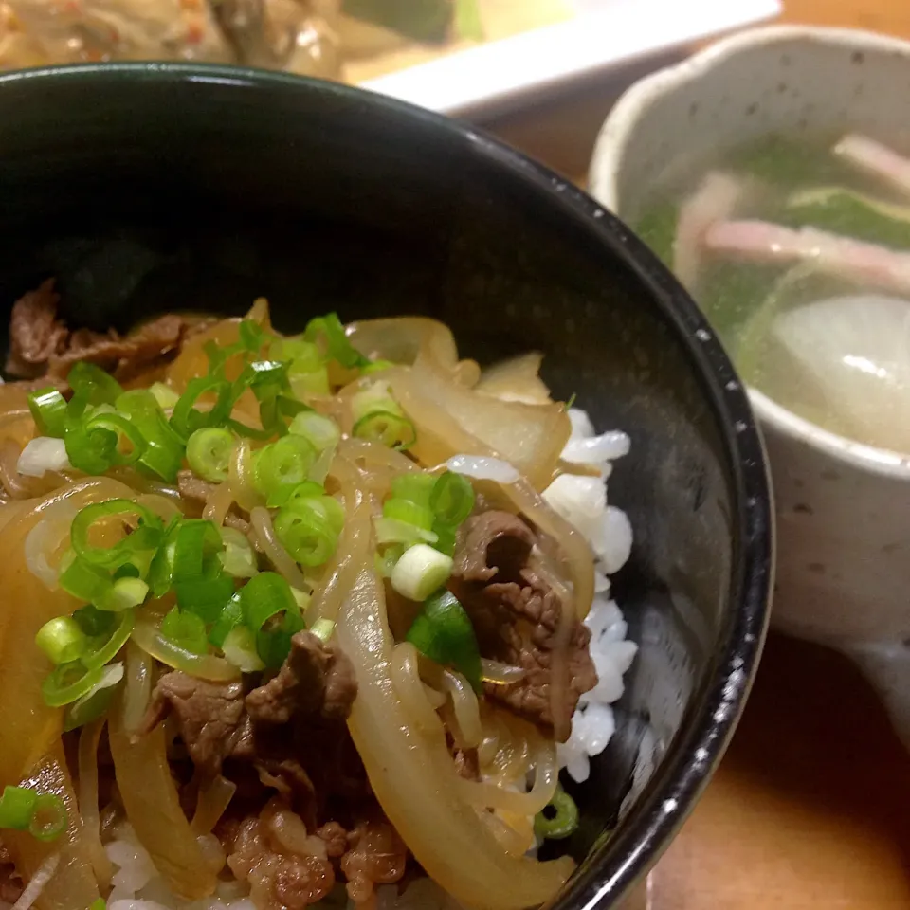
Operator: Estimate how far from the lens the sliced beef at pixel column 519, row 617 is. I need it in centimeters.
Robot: 22
